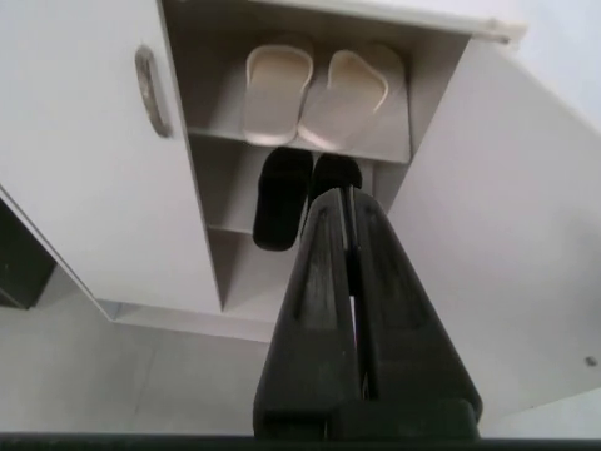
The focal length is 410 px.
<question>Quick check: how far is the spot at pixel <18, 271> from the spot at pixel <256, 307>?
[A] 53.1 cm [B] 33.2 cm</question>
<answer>[A]</answer>
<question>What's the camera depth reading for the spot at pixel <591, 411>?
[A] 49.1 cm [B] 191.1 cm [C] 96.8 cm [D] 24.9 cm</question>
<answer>[C]</answer>
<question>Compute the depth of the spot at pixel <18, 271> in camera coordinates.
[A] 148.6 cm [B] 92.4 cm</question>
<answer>[B]</answer>
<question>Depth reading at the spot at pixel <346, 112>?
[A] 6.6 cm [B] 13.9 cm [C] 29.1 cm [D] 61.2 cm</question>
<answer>[D]</answer>
